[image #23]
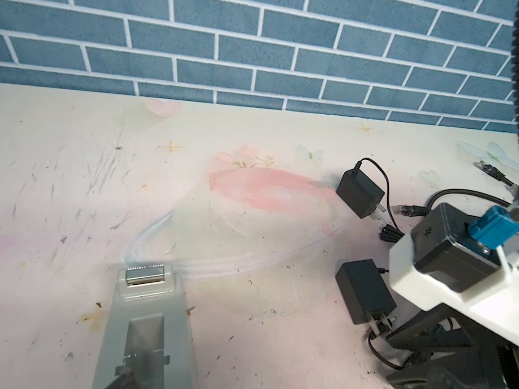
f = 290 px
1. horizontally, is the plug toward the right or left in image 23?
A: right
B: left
A
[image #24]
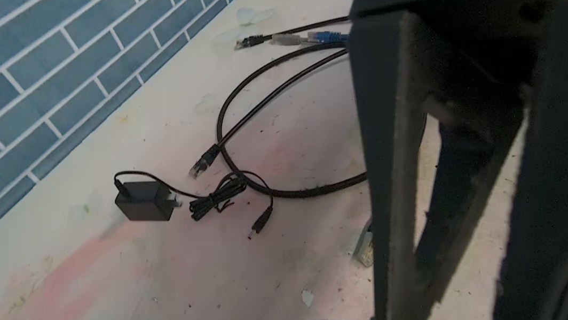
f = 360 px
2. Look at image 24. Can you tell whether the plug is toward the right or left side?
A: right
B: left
B
